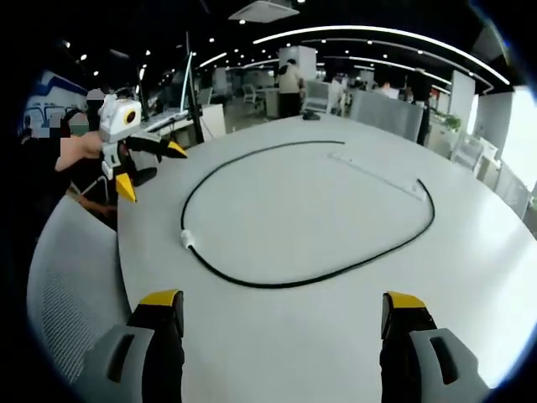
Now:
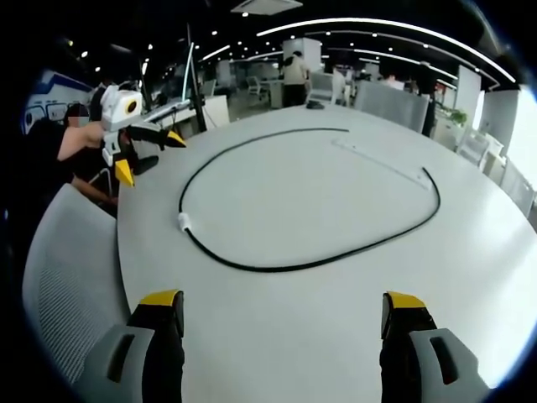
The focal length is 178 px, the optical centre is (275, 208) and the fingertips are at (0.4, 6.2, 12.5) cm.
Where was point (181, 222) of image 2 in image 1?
[184, 239]
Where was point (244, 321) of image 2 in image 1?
[247, 336]
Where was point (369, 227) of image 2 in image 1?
[367, 241]
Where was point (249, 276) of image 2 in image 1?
[251, 293]
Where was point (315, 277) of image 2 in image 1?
[315, 293]
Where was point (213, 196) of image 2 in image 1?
[214, 211]
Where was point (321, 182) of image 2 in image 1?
[319, 197]
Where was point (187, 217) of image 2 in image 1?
[190, 233]
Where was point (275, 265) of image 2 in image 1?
[277, 282]
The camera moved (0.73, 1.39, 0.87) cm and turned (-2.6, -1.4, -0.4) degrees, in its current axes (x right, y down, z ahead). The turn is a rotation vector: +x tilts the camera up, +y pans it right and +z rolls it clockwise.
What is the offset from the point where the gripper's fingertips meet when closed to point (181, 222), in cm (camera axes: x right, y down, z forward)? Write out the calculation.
In image 1: (184, 239)
Lens distortion: small
Without the rotation = (184, 239) rotated by (2.6, 1.4, 0.4) degrees = (190, 230)
Shift in x = 190 - 181 = 9 px, too small to triangulate
Estimated depth ≈ 25.2 cm
Right of the camera ≈ -14.8 cm
Down from the camera ≈ 2.2 cm
Offset = (right, down, depth) - fingertips = (-14.8, 2.2, 25.2) - (0.4, 6.2, 12.5) = (-15.2, -4.0, 12.7) cm
Is that point where the fingertips would close? no
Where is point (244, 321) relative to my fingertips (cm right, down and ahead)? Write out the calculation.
In image 1: (247, 336)
Lens distortion: too large to triangulate
Estimated depth ≈ 15.8 cm
Right of the camera ≈ -3.3 cm
Down from the camera ≈ 11.8 cm
Offset = (right, down, depth) - fingertips = (-3.3, 11.8, 15.8) - (0.4, 6.2, 12.5) = (-3.7, 5.6, 3.3) cm
Is that point where the fingertips would close? no
